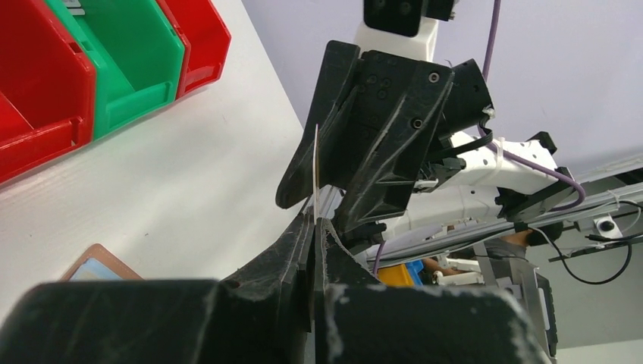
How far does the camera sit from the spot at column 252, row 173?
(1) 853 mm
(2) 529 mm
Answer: 2
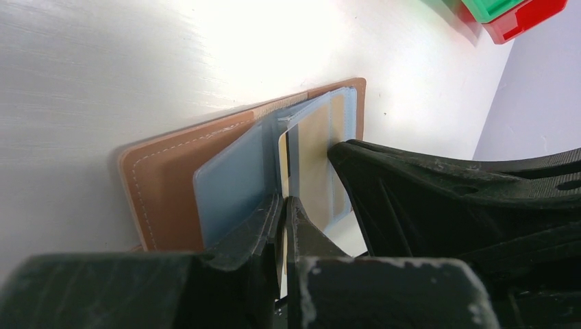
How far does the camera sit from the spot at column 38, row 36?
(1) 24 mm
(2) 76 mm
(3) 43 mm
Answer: 2
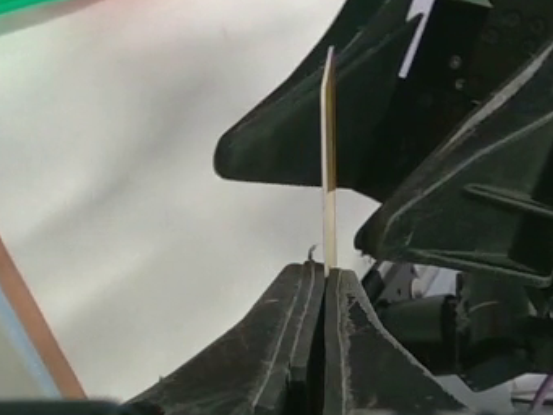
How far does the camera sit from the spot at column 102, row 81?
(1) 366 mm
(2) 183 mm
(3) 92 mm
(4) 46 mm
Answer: 1
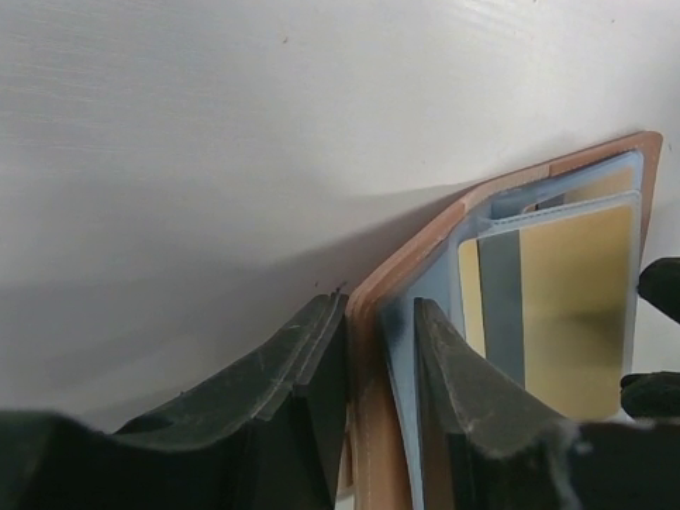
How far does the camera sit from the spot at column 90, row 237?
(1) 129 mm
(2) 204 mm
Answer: 1
